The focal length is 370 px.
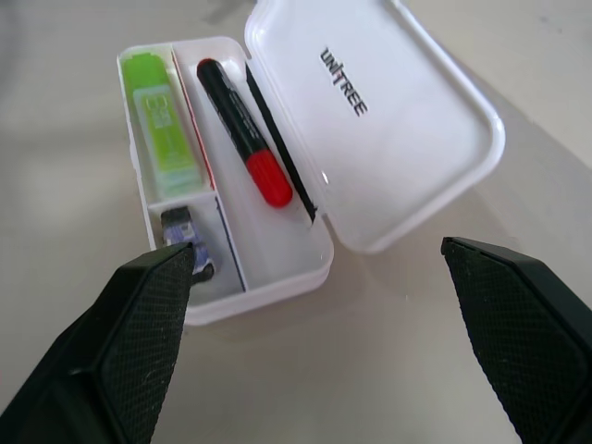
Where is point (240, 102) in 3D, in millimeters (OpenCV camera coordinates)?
(-34, -81, 246)

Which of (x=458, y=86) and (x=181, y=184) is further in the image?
(x=181, y=184)

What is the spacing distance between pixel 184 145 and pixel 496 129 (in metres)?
0.166

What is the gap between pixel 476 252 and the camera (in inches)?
3.36

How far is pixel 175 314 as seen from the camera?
85mm

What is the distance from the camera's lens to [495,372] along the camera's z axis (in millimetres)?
77

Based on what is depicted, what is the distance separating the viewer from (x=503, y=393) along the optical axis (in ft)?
0.242

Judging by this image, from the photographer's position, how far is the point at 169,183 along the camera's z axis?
0.211 meters

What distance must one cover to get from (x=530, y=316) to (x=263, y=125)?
214 millimetres

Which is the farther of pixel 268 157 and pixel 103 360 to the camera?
pixel 268 157

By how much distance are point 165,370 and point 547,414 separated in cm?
7.3

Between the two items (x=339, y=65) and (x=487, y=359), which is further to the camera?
(x=339, y=65)

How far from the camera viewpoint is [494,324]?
0.077m

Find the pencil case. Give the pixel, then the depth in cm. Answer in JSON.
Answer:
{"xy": [370, 121], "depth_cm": 17.6}

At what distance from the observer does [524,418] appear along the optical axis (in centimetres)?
6.8

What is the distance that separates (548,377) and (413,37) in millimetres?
146

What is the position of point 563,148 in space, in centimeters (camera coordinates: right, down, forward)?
(22.5, -6.0, 29.5)

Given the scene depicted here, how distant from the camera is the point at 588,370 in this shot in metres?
0.055
